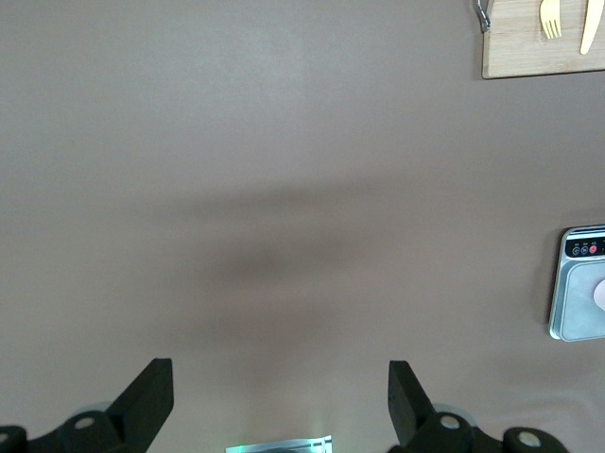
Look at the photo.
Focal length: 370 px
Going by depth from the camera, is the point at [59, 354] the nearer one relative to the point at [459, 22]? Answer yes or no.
No.
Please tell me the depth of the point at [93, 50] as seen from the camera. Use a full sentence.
By my estimate, the point at [93, 50] is 46.1 cm from the camera.
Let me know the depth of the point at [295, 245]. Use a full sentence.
The point at [295, 245] lies at roughly 56.0 cm from the camera.
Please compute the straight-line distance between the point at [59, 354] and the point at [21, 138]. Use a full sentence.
distance from the point at [59, 354] to the point at [21, 138] is roughly 33.4 cm
